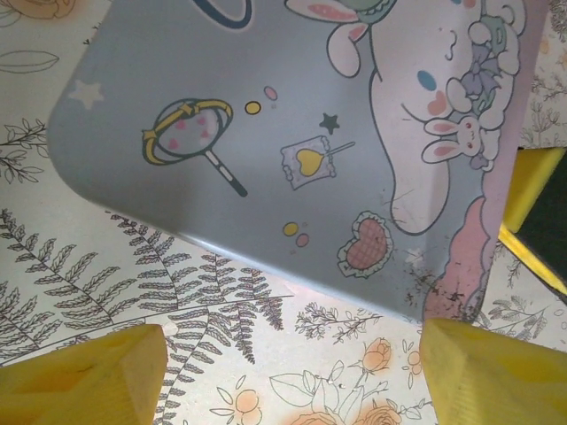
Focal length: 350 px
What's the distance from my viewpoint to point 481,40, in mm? It's 117 mm away.
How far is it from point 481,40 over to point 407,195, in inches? Looks like 2.5 in.
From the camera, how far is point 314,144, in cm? Roughly 8.9 cm from the viewpoint.
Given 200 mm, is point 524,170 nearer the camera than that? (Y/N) Y
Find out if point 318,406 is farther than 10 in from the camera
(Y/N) N
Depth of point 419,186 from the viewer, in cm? 10.2 cm from the camera.
